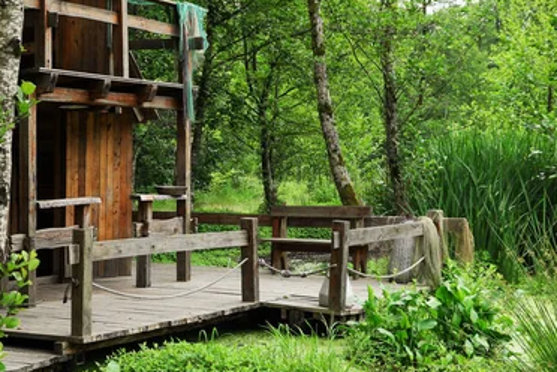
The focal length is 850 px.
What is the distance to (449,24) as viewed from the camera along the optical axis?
66.7 feet

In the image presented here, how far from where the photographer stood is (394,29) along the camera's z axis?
566 inches

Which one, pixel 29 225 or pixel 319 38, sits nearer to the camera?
pixel 29 225

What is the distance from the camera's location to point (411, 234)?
10874 millimetres

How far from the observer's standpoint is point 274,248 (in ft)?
40.5

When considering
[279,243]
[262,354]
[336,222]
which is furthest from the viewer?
[279,243]

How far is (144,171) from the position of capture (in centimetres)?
1964

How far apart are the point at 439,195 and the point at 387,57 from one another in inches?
97.4

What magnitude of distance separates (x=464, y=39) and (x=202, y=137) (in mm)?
8008

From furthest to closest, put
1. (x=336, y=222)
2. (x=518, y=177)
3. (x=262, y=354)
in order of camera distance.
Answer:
1. (x=518, y=177)
2. (x=336, y=222)
3. (x=262, y=354)

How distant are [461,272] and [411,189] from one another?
452 centimetres

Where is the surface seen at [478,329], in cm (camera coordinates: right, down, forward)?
(199, 142, 861)

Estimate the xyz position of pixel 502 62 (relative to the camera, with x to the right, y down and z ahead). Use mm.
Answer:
(6401, -3536, 24440)

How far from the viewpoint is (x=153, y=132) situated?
19.9m

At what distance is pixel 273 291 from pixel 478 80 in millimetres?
23485

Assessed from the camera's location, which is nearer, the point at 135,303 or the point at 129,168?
the point at 135,303

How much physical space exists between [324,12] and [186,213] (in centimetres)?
601

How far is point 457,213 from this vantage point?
1398 cm

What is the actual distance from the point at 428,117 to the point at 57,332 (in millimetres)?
24969

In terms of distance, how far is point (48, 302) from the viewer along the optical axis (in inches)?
397

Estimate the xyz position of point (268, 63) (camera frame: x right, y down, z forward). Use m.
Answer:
(-0.24, -3.00, 20.93)

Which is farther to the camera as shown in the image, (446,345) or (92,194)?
(92,194)

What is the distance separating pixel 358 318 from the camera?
32.8 feet
